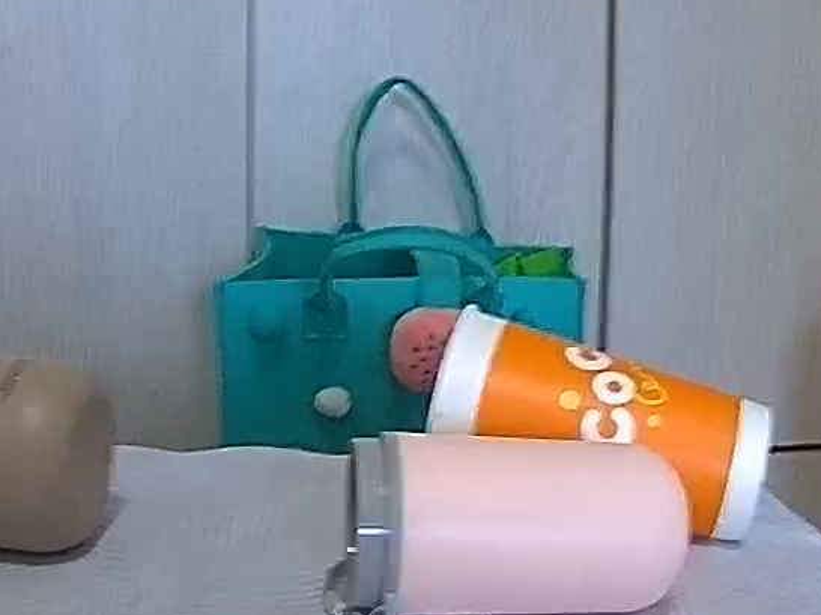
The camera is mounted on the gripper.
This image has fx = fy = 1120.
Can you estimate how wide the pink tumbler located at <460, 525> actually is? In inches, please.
2 inches
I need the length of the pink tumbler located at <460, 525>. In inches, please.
5 inches
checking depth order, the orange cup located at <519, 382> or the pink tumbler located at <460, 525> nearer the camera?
The pink tumbler
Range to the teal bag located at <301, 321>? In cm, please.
88 centimeters
